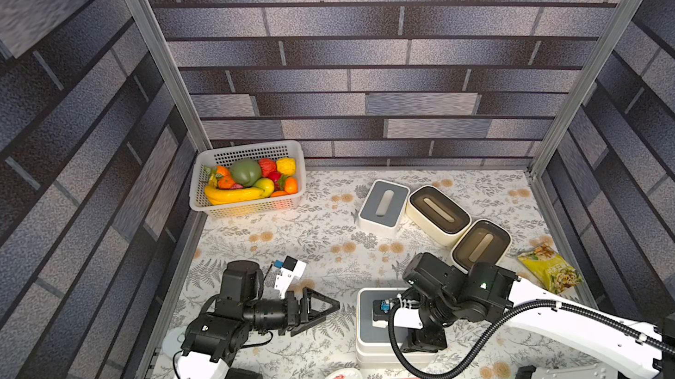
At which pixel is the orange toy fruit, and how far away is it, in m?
(290, 186), 1.118 m
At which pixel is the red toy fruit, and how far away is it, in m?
(268, 167), 1.145 m
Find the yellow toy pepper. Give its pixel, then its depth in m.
(287, 166), 1.167 m
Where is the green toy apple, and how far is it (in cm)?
(264, 183), 108.4 cm
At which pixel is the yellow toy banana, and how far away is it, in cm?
(214, 195), 102.0 cm
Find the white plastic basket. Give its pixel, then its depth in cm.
(227, 180), 112.0 cm
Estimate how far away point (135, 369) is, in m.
0.844
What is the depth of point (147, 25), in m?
0.845
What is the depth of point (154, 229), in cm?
91.4
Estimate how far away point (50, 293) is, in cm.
60.4
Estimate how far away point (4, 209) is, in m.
0.521
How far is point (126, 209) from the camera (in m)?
0.801
